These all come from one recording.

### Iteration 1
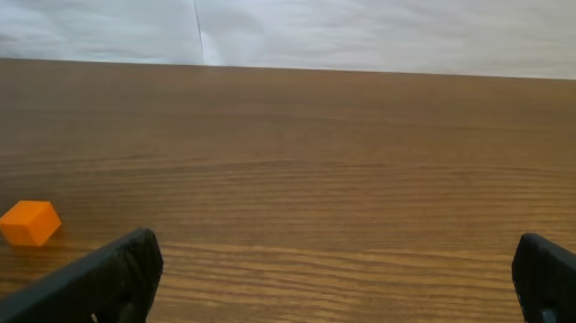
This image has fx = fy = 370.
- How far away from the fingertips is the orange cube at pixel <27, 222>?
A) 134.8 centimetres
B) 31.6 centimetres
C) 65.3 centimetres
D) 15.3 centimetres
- B

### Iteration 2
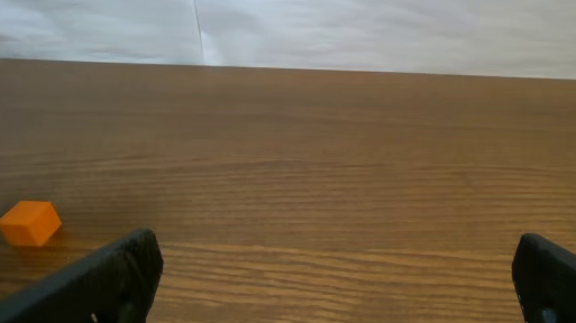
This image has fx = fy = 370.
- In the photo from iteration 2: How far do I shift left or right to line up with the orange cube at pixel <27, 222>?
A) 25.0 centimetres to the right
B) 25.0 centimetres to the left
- B
